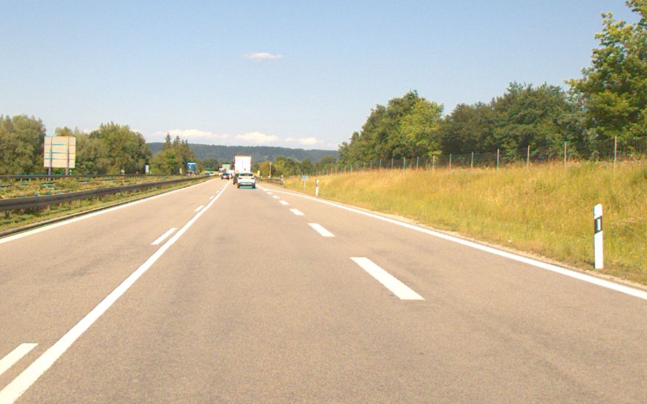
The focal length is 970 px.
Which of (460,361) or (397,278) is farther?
(397,278)

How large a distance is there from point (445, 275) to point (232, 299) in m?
4.36

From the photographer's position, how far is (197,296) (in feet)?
39.4

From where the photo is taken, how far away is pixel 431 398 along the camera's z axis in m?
6.81

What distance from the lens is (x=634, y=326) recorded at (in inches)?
403

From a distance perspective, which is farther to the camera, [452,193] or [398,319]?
[452,193]

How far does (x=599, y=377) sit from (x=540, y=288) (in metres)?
5.96

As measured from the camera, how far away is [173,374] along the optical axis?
7.41 m

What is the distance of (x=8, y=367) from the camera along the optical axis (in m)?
7.57

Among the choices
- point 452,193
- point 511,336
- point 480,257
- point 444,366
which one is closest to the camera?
point 444,366

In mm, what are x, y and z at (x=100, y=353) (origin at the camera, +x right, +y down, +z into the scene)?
(-1892, 1224, 8211)

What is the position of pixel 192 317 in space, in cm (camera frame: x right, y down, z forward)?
(-139, 116, 1025)

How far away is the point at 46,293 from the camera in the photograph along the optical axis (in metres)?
12.0

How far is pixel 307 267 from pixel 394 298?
3.94 metres

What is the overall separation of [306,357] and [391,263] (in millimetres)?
8755

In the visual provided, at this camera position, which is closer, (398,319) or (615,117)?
(398,319)

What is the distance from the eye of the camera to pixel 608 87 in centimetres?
4243

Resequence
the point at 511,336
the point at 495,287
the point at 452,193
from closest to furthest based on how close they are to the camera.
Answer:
the point at 511,336 < the point at 495,287 < the point at 452,193

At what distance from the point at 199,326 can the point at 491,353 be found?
2989 millimetres

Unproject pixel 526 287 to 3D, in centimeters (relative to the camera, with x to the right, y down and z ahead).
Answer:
(274, 111, 1344)

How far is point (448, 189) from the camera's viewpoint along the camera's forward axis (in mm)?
44520

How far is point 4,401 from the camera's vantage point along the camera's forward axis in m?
6.48

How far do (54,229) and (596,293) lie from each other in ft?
52.5
